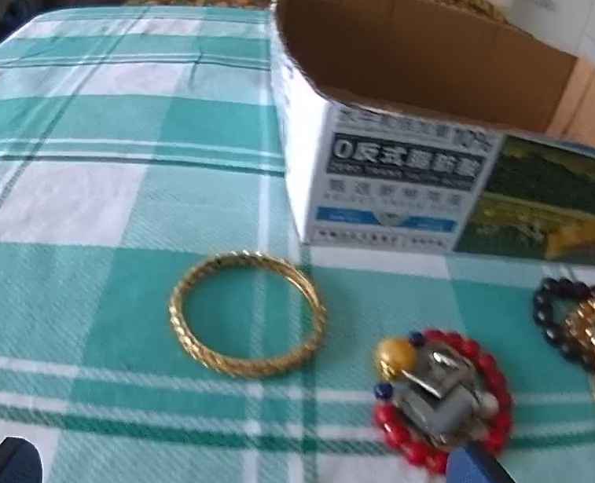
Depth estimate for the spot at (27, 473), please.
(A) 8.9 cm
(B) 5.0 cm

(A)

Length of the straight line joining the spot at (27, 473) and the spot at (52, 216)?
(A) 17.6 cm
(B) 30.6 cm

(A)

distance the spot at (100, 165) and the spot at (191, 219)
(A) 2.4 cm
(B) 4.4 cm
(C) 1.4 cm
(D) 7.8 cm

(D)

Depth-wise, the spot at (99, 470) or the spot at (306, 122): which comes first?
(A) the spot at (306, 122)
(B) the spot at (99, 470)

(B)

Tell me the distance from the camera to the spot at (52, 216).
(A) 23.6 cm
(B) 13.0 cm

(A)

Guess how far the spot at (191, 219) is from the lens.
(A) 25.0 cm
(B) 105.8 cm
(C) 65.4 cm
(D) 40.5 cm

(A)

Please compute the straight-line distance between the spot at (306, 122) and the spot at (99, 470).
(A) 24.3 cm
(B) 48.4 cm
(C) 17.2 cm
(D) 34.3 cm

(C)

How far does the spot at (468, 212) lie from the point of view of this shot?
(A) 12.7 cm
(B) 6.5 cm
(C) 24.6 cm

(C)

